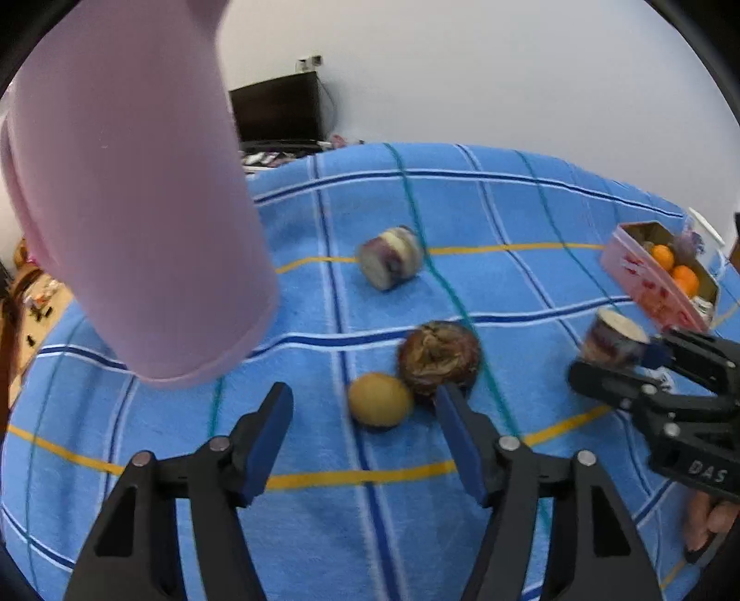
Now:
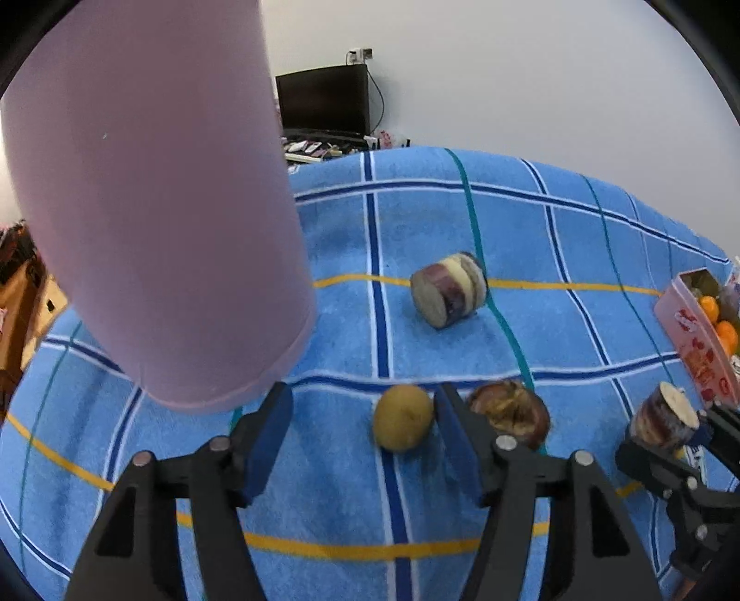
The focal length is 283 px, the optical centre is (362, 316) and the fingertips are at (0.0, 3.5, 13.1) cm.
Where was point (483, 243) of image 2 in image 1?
[422, 219]
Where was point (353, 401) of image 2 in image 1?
[316, 354]
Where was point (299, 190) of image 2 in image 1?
[258, 193]
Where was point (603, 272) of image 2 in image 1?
[543, 232]
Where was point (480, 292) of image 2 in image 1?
[417, 256]
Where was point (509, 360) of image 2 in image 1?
[450, 310]
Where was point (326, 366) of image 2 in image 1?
[291, 330]
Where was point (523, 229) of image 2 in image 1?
[458, 204]
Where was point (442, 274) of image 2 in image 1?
[380, 244]
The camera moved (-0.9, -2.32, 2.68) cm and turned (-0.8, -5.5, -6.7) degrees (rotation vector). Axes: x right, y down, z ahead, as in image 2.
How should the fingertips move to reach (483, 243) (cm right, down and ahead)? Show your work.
Same point in image 1: (422, 219)
Lens distortion: small
With the camera's turn undone = (422, 219) rotated by (0.8, 5.5, 6.7) degrees = (463, 221)
Parallax in y = 221 - 243 = -22 px
Pixels from centre = 221 - 316 = -95 px
Depth = (focal length * move down - pixels from centre * move ahead) / parallax = (283 * (-2.32) - (-95) * 2.68) / (-22) = (-656.56 - (-254.6)) / (-22) = -401.96 / (-22) = 18.3 cm
Right of the camera: about 8.6 cm
Down from the camera: about -5.2 cm
Offset = (right, down, depth) - fingertips = (8.6, -5.2, 18.3) - (0.0, 3.5, 13.1) = (8.6, -8.7, 5.2) cm
Between the fingers? no
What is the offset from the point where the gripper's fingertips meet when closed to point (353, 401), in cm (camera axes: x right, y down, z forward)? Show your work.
Same point in image 1: (316, 354)
Lens distortion: small
With the camera's turn undone = (316, 354) rotated by (0.8, 5.5, 6.7) degrees = (340, 346)
Parallax in y = 346 - 401 = -55 px
Pixels from centre = 346 - 316 = 30 px
Depth = (focal length * move down - pixels from centre * move ahead) / parallax = (283 * (-2.32) - 30 * 2.68) / (-55) = (-656.56 - 80.4) / (-55) = -736.96 / (-55) = 13.4 cm
Right of the camera: about -0.4 cm
Down from the camera: about 4.2 cm
Offset = (right, down, depth) - fingertips = (-0.4, 4.2, 13.4) - (0.0, 3.5, 13.1) = (-0.4, 0.7, 0.3) cm
Between the fingers? yes
